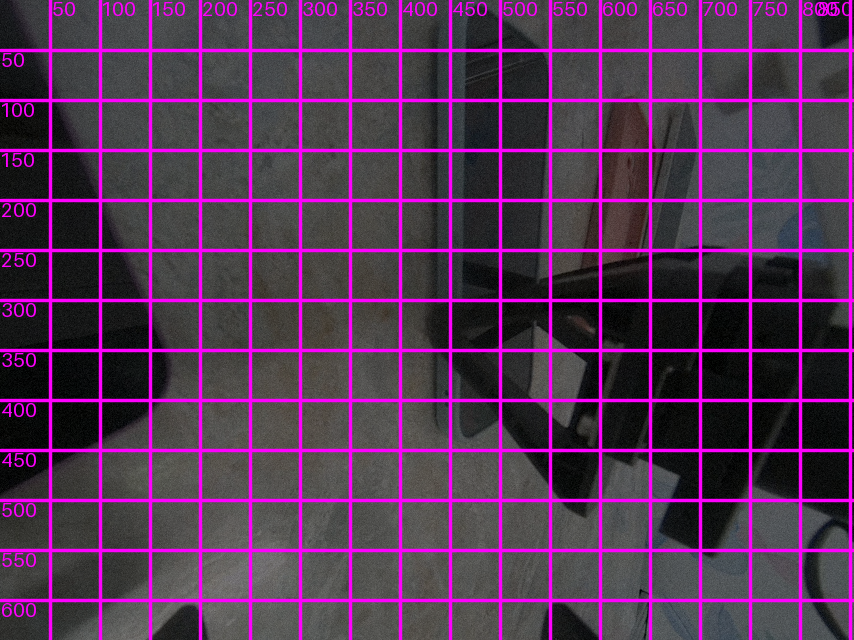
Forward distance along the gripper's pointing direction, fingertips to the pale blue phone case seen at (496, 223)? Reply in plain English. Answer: The axial distance from the jaws to the pale blue phone case seen at (496, 223) is 0.12 m.
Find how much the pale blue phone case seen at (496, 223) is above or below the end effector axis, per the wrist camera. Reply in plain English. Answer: Aligning the fingers with the pale blue phone case seen at (496, 223), as seen in the wrist camera, takes a vertical move of 0.06 m up.
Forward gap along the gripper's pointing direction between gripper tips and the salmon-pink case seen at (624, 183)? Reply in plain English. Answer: The forward distance from the fingertips along the approach axis to the salmon-pink case seen at (624, 183) is 0.26 m.
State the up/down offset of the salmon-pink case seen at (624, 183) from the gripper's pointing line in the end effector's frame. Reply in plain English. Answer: For the arm to point straight at the salmon-pink case seen at (624, 183), its up/down shift in the gripper's own frame is 0.07 m up.
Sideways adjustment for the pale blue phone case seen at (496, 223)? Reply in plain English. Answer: For the fingers to line up with the pale blue phone case seen at (496, 223), the hand should shift 0.05 m right.
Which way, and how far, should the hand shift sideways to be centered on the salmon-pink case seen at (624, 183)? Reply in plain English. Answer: The left/right gap between the gripper fingers and the salmon-pink case seen at (624, 183) measures 0.18 m right.
